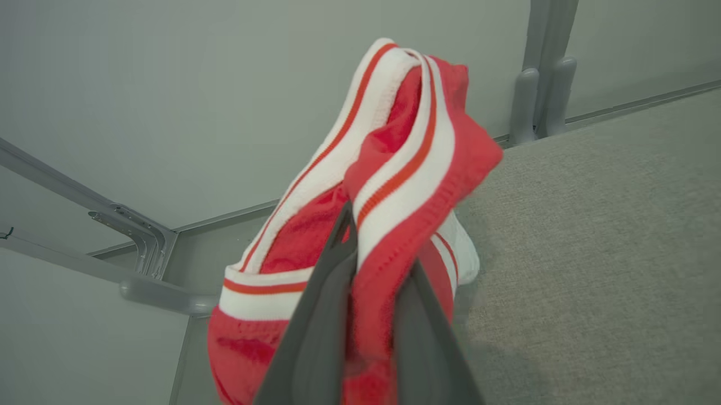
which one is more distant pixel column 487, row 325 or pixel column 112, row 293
pixel column 112, row 293
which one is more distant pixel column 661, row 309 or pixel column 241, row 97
pixel column 241, row 97
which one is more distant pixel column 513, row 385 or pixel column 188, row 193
pixel column 188, row 193
